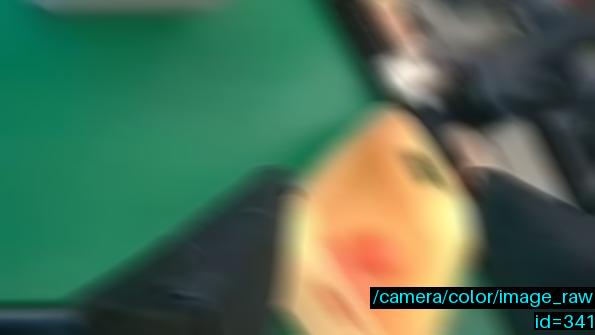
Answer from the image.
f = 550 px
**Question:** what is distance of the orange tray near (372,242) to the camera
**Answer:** 0.48 m

